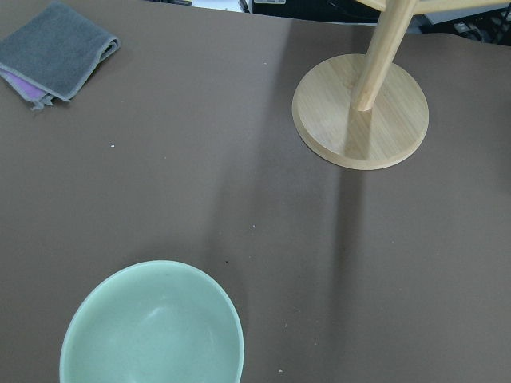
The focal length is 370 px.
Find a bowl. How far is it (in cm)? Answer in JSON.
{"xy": [158, 322], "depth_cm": 32.5}
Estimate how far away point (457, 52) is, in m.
0.452
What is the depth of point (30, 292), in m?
0.344
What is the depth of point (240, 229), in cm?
36.6
